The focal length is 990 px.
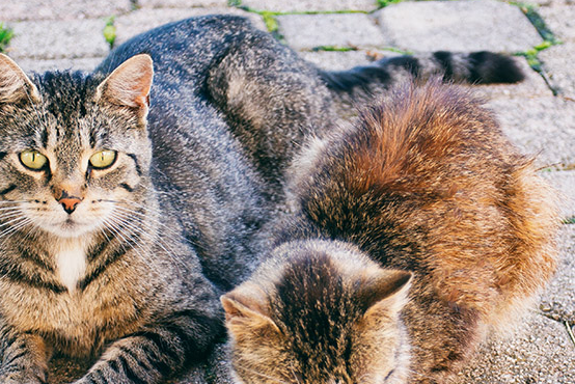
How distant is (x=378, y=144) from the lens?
10.4 feet

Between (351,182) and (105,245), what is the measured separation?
0.80m

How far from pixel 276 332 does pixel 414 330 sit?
474 millimetres

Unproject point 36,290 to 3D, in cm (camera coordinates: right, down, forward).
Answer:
(-78, 31, 312)

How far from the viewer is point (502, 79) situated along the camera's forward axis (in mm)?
4061

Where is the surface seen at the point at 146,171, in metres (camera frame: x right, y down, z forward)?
(-0.45, -0.06, 3.23)

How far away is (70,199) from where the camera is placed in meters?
2.94

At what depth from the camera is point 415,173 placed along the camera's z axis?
308cm

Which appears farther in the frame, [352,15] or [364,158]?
[352,15]

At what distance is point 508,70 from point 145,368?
1964mm

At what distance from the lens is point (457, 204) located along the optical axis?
3055 millimetres

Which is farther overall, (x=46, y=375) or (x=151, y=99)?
(x=151, y=99)

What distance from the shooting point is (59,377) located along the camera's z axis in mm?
3165

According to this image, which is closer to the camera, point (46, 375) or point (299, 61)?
point (46, 375)

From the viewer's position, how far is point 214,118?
13.0 feet

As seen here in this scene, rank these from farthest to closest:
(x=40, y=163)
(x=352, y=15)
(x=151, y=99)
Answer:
1. (x=352, y=15)
2. (x=151, y=99)
3. (x=40, y=163)

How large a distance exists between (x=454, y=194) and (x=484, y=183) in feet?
0.45

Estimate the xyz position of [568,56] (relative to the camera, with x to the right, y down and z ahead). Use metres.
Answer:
(1.35, -0.65, 4.76)

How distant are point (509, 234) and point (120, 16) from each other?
2625mm

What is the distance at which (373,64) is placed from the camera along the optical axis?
4.19 meters

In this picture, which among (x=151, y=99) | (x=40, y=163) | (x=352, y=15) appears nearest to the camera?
(x=40, y=163)

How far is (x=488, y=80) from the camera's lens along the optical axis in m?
4.09

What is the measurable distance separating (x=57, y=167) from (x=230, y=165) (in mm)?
1021
